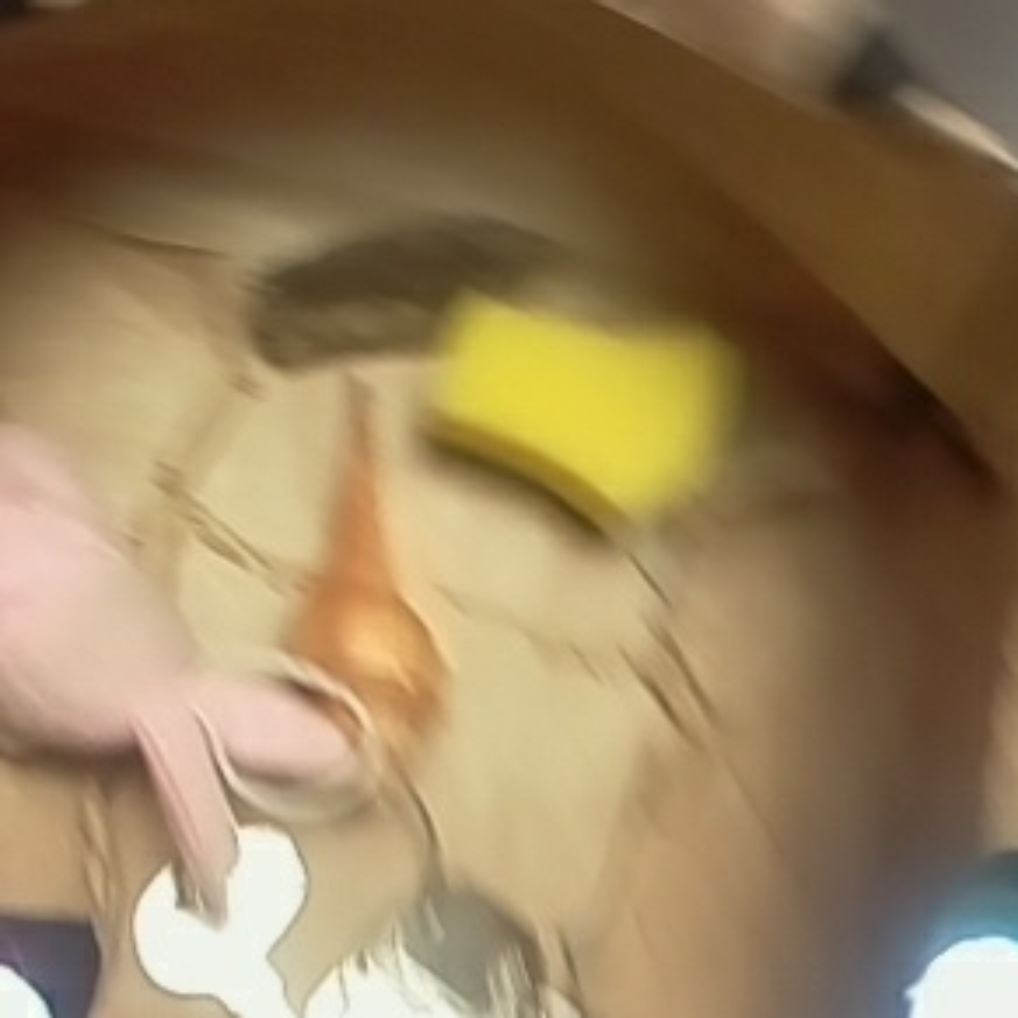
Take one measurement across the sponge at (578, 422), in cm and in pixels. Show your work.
Actual span ≈ 3.9 cm
Opposite edges: (567, 507), (593, 320)
Span in pixels = √((593 - 567)² + (507 - 320)²) = 189 px
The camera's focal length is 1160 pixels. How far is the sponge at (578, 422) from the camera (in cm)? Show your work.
Distance = focal length × actual span / span in pixels = 1160 × 3.9 / 189 = 23.9 cm
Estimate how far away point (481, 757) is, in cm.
23.5
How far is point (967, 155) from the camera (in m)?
0.177
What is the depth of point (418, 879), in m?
0.227
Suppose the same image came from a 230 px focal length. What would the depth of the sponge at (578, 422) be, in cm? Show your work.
Distance = focal length × actual span / span in pixels = 230 × 3.9 / 189 = 4.7 cm
